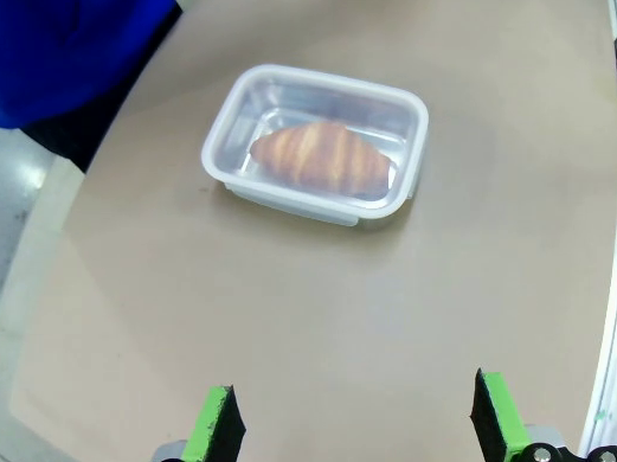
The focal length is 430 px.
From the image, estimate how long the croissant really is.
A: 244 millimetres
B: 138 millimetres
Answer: B
